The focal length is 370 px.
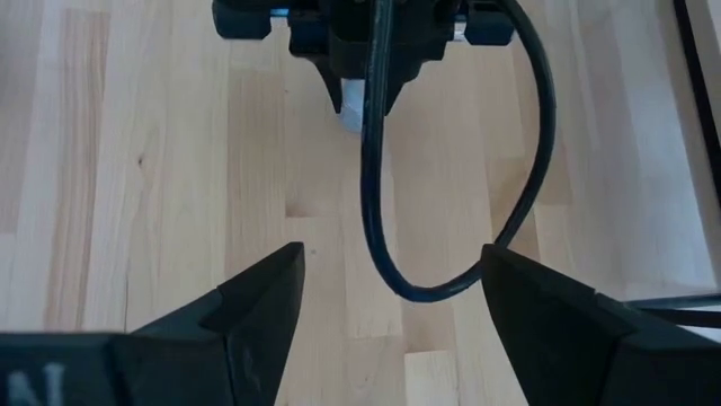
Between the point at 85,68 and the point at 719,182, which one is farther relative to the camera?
the point at 719,182

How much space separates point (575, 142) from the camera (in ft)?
1.244

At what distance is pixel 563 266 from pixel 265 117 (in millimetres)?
311

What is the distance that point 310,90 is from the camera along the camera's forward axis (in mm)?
329

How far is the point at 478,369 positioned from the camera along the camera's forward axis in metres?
0.311

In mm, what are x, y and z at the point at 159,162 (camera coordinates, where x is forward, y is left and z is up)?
(290, 161, 29)

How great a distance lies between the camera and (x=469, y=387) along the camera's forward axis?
307mm

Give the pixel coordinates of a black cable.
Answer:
[377, 226]

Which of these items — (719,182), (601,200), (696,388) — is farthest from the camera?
(719,182)

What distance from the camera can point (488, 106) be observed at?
1.199ft

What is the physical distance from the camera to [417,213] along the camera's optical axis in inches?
12.88

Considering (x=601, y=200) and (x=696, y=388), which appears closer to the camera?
(x=696, y=388)

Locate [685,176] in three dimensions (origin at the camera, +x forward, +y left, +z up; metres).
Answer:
(0.402, -0.362, 0.026)

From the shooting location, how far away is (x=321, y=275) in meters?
0.299

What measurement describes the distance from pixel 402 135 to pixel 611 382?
11.54 inches

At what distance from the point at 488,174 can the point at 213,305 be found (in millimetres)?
323

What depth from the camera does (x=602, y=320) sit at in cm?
6.3

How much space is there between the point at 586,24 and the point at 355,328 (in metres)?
0.423
